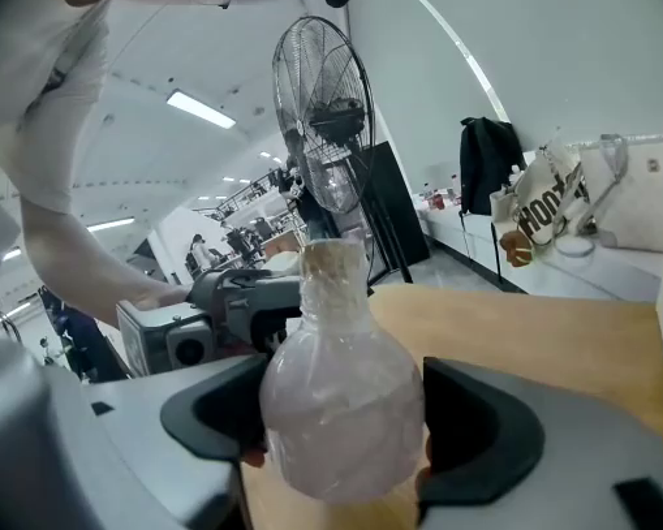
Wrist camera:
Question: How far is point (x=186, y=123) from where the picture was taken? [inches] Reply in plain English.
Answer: Measured from the camera, point (x=186, y=123) is 89 inches away.

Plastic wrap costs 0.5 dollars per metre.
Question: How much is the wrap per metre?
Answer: The wrap costs 0.5 dollars per metre.

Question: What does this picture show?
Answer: A gripper holds a plastic-wrapped, round-bodied bottle over a wooden surface, with a large black fan and bags on a white ledge in the background.

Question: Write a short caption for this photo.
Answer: A wrapped bottle held between gripper jaws in a busy indoor space.

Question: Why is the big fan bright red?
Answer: It isn't red; it's black.

